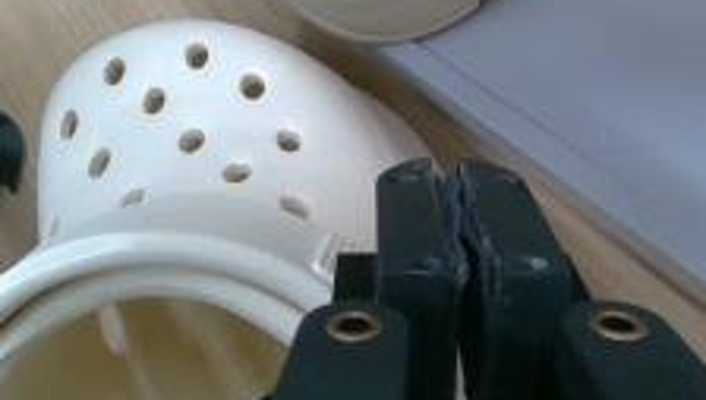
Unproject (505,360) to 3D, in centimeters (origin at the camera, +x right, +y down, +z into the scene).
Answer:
(1.7, 1.8, 7.7)

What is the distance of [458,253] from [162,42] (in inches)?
5.23

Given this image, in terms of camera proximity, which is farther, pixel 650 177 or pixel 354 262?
pixel 650 177

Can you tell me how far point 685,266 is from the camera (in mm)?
166

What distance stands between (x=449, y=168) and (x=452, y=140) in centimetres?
1.0

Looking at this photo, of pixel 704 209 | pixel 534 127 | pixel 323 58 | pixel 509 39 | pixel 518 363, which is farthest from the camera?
pixel 323 58

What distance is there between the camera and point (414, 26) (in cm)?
22.6

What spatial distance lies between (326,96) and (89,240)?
8.4cm

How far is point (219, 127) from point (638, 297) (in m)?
0.12

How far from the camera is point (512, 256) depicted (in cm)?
7.8

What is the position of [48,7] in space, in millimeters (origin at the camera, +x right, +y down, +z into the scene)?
(-148, -95, 341)

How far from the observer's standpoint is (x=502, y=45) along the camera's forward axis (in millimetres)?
222

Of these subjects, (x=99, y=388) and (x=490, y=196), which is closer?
(x=490, y=196)

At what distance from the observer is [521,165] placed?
0.678 feet

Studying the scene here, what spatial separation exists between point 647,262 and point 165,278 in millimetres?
128

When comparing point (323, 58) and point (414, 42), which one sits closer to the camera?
point (414, 42)

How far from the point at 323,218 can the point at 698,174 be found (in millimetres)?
100

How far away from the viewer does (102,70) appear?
7.53 inches

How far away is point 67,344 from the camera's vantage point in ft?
0.56

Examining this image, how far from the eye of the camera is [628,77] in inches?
7.83

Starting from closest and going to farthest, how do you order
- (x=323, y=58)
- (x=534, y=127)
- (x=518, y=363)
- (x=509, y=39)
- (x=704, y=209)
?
(x=518, y=363), (x=704, y=209), (x=534, y=127), (x=509, y=39), (x=323, y=58)

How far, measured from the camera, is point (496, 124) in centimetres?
20.7

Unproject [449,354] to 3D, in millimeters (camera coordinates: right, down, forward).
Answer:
(11, 18, 79)
